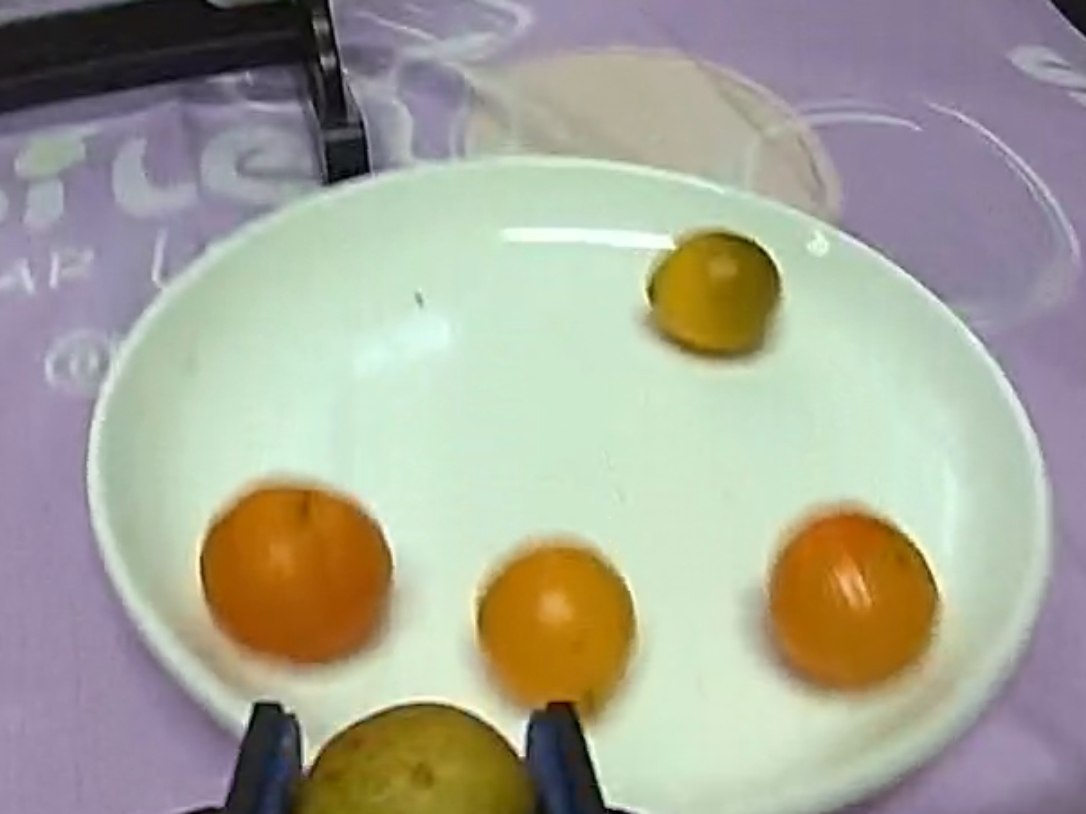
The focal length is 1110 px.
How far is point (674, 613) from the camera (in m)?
0.271
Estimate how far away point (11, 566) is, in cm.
28.6
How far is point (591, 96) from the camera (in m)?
0.451
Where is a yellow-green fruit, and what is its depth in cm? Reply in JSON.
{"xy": [411, 807], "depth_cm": 10.1}
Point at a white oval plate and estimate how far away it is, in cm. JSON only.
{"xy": [442, 344], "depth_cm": 35.1}
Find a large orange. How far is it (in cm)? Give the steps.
Location: (292, 564)
Edges: (200, 550), (388, 593)
Size in pixels = √((388 − 200)² + (593 − 550)²) = 193 px
Real size ≈ 4.4 cm
Distance from the camera = focal length × real size ÷ size in pixels = 1110 × 4.4 ÷ 193 = 25.3 cm
